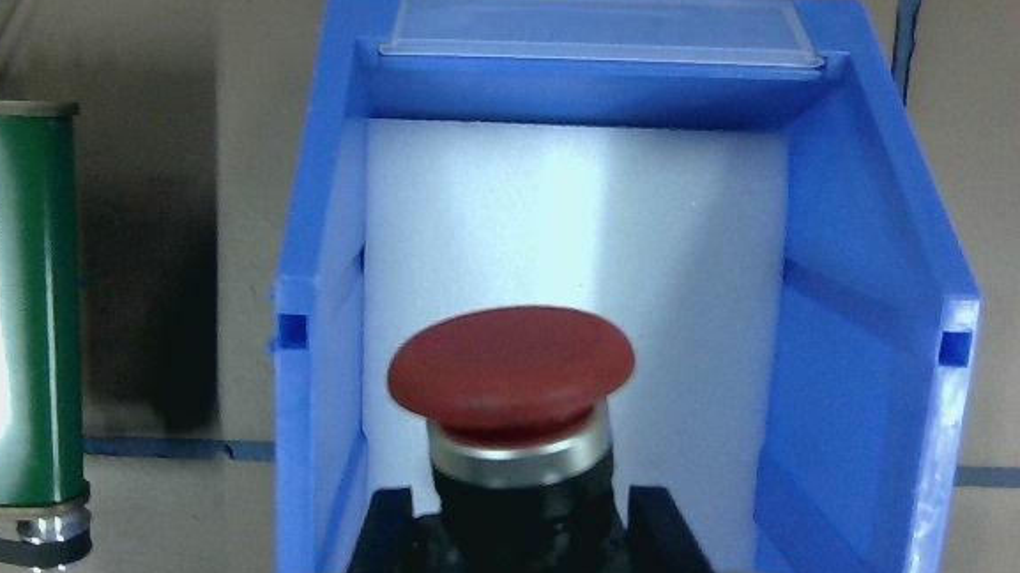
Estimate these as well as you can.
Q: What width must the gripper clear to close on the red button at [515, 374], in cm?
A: 4 cm
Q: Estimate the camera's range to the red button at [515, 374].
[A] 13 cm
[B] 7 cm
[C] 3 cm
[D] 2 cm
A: A
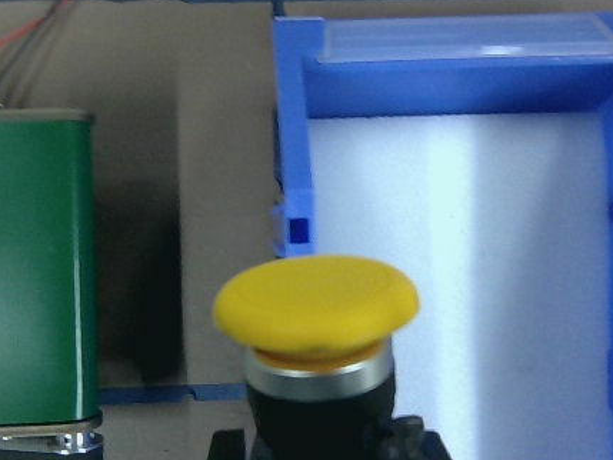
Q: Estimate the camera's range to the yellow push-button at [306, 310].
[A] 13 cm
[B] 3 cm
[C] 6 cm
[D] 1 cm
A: A
